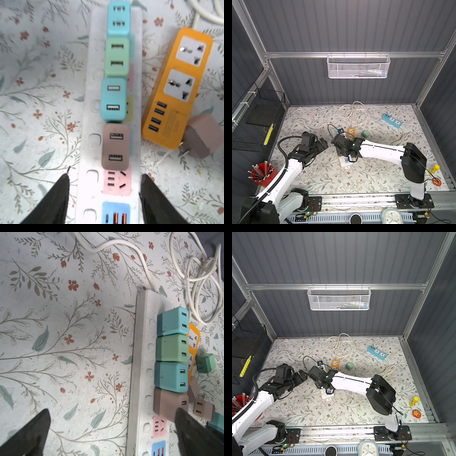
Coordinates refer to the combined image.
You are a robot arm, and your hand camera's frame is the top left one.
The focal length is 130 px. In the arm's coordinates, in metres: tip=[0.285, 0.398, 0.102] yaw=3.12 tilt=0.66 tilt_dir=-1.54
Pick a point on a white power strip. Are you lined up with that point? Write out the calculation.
White power strip: pixel (92, 155)
Spot straight below the gripper: (107, 174)
Offset right in the picture ≈ -0.022 m
Offset up in the picture ≈ 0.009 m
Picture right, in the arm's axes = (cos(yaw), sin(yaw)) = (cos(3.12), sin(3.12)) = (-1.000, 0.022)
Picture up, in the arm's axes = (-sin(yaw), cos(yaw)) = (-0.022, -1.000)
Move = offset right × picture right + offset up × picture up = -0.022 × (-1.000, 0.022) + 0.009 × (-0.022, -1.000) = (0.022, -0.009) m
New position = tip + move = (0.285, 0.398) + (0.022, -0.009) = (0.307, 0.389) m
Length of the move = √(0.022² + (-0.009)²) = 0.024 m
Lined up (within 0.02 m)? 0.024 ≥ 0.02, so no
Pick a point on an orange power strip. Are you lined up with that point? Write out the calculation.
Orange power strip: pixel (177, 87)
Spot straight below the gripper: (107, 174)
Offset right in the picture ≈ 0.091 m
Offset up in the picture ≈ 0.091 m
Picture right, in the arm's axes = (cos(yaw), sin(yaw)) = (cos(3.12), sin(3.12)) = (-1.000, 0.022)
Picture up, in the arm's axes = (-sin(yaw), cos(yaw)) = (-0.022, -1.000)
Move = offset right × picture right + offset up × picture up = 0.091 × (-1.000, 0.022) + 0.091 × (-0.022, -1.000) = (-0.093, -0.089) m
New position = tip + move = (0.285, 0.398) + (-0.093, -0.089) = (0.192, 0.309) m
Length of the move = √((-0.093)² + (-0.089)²) = 0.129 m
Lined up (within 0.02 m)? 0.129 ≥ 0.02, so no
